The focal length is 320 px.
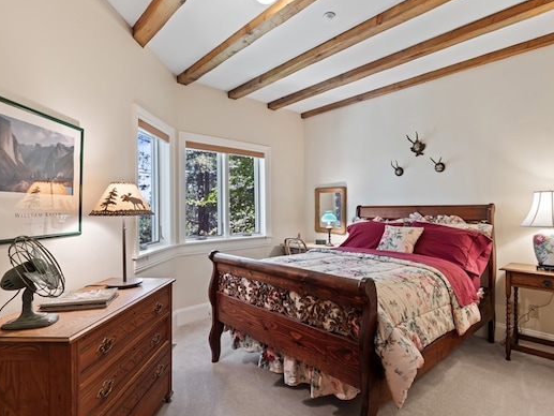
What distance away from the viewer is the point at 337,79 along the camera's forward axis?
3.66 metres

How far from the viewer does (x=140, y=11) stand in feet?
8.08

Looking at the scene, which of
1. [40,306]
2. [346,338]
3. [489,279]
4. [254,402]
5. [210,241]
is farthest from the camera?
[210,241]

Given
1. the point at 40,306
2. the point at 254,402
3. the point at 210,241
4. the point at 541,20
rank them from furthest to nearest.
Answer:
the point at 210,241
the point at 541,20
the point at 254,402
the point at 40,306

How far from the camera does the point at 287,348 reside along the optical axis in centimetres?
216

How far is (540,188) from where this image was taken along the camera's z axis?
2874mm

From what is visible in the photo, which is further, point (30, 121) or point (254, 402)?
point (254, 402)

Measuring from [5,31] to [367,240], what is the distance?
127 inches

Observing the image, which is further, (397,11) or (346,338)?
(397,11)

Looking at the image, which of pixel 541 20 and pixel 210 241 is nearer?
pixel 541 20

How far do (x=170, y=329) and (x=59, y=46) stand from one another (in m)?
1.90

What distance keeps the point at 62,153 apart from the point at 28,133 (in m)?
0.26

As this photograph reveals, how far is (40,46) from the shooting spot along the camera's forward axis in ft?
5.60

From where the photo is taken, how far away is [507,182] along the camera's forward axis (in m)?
3.07

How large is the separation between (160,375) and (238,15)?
104 inches

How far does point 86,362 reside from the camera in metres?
1.31

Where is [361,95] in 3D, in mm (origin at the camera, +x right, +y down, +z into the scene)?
(1128, -1491, 4230)

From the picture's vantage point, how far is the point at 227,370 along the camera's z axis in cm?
256

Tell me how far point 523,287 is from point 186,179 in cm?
356

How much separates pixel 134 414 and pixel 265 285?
3.52 ft

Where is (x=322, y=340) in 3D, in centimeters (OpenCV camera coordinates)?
(27, 80, 193)

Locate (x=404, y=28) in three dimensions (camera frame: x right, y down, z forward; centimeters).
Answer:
(106, -149, 263)

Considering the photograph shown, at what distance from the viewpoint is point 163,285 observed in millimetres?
2077
